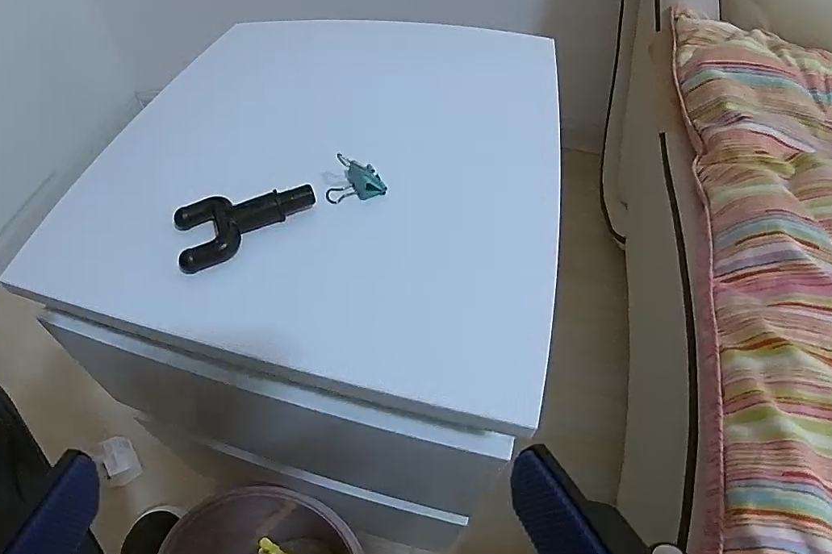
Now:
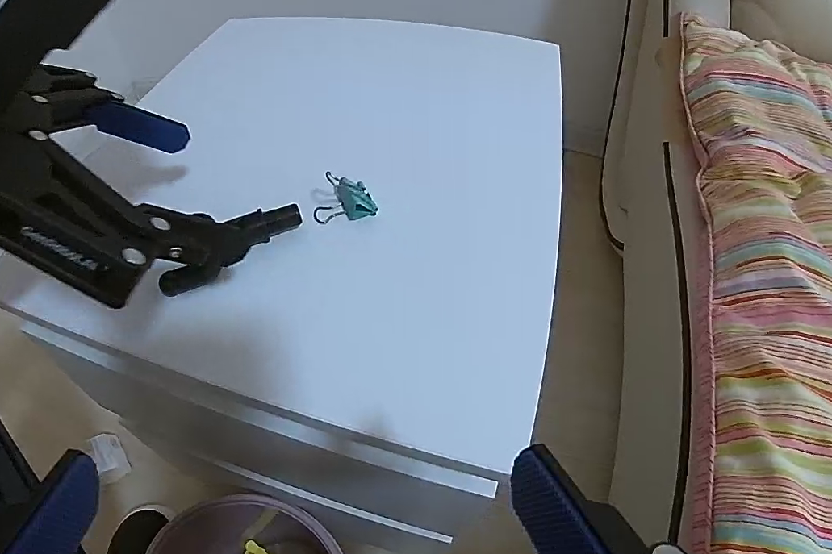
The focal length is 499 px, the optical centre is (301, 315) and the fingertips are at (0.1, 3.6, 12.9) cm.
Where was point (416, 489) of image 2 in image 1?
[431, 456]
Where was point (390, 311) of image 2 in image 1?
[399, 281]
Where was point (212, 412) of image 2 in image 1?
[224, 388]
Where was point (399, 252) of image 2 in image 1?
[405, 230]
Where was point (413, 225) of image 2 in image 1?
[419, 204]
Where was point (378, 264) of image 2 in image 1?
[386, 241]
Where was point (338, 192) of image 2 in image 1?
[349, 174]
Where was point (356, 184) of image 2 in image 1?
[365, 166]
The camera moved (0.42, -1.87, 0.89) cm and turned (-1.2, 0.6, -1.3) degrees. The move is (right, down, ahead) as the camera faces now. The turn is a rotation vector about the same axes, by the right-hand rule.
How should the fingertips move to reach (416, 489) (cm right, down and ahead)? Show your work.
Match in image 1: (431, 456)
Lens distortion: small
With the camera's turn undone = (431, 456) rotated by (1.2, -0.6, 1.3) degrees = (422, 447)
Disparity in y = 447 - 489 = -42 px
Pixels from centre = 447 - 315 = 132 px
Depth = (focal length * move down - pixels from centre * move ahead) / disparity = (499 * (-1.87) - 132 * 0.89) / (-42) = (-933.13 - 117.48) / (-42) = -1050.61 / (-42) = 25.0 cm
Right of the camera ~ 6.1 cm
Down from the camera ~ 9.3 cm
Offset = (right, down, depth) - fingertips = (6.1, 9.3, 25.0) - (0.1, 3.6, 12.9) = (6.0, 5.7, 12.1) cm
If I closed now, would that point be between the fingertips? no
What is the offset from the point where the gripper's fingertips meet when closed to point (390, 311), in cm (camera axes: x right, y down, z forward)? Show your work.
Match in image 1: (399, 281)
Lens distortion: small
With the camera's turn undone = (399, 281) rotated by (1.2, -0.6, 1.3) degrees = (395, 273)
Disparity in y = 273 - 311 = -38 px
Pixels from centre = 273 - 315 = -42 px
Depth = (focal length * move down - pixels from centre * move ahead) / disparity = (499 * (-1.87) - (-42) * 0.89) / (-38) = (-933.13 - (-37.38)) / (-38) = -895.75 / (-38) = 23.6 cm
Right of the camera = (x - centre x) * depth / focal length = (390 - 301) * 23.6 / 499 = 4.2 cm
Down from the camera = (y - centre y) * depth / focal length = (311 - 315) * 23.6 / 499 = -0.2 cm
Offset = (right, down, depth) - fingertips = (4.2, -0.2, 23.6) - (0.1, 3.6, 12.9) = (4.1, -3.8, 10.7) cm
If I closed now, would that point be between the fingertips? no
